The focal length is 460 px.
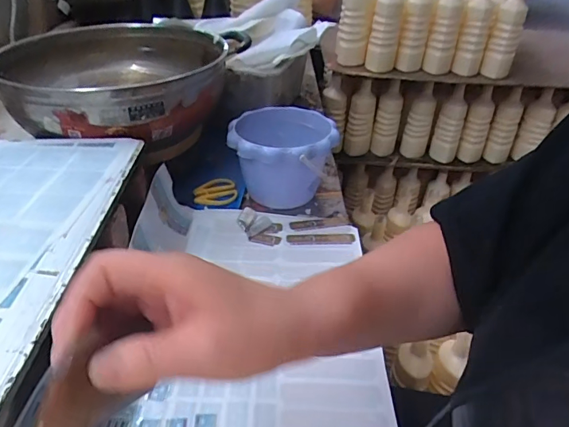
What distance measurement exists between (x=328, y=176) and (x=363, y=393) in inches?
15.93

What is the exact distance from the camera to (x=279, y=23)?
37.07 inches

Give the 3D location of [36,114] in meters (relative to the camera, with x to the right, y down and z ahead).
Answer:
(-0.306, -0.122, 0.557)

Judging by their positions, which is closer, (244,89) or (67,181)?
(67,181)

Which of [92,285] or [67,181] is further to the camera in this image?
[67,181]

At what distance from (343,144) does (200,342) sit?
1255 millimetres

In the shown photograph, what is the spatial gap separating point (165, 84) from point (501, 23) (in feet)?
3.424

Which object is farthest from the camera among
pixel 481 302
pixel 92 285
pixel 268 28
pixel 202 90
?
pixel 268 28

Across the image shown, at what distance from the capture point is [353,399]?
16.78 inches

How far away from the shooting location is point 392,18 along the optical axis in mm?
1200

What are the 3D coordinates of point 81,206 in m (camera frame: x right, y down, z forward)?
(-0.200, -0.006, 0.443)

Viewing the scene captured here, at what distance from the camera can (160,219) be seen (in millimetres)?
590

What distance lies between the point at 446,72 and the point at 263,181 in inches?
33.30

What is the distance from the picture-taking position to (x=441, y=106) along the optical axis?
1.310 m

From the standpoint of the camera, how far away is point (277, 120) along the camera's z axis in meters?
0.711

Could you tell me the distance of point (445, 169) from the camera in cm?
141.7

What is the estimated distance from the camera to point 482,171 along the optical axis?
4.743 ft

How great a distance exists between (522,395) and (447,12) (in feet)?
3.794

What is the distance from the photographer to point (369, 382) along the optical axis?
43.9 centimetres

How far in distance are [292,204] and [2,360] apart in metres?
0.459

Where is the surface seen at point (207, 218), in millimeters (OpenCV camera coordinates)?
(-109, 8, 645)

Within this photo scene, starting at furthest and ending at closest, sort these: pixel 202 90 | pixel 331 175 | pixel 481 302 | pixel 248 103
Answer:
1. pixel 248 103
2. pixel 331 175
3. pixel 202 90
4. pixel 481 302

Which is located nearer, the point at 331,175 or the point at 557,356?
the point at 557,356
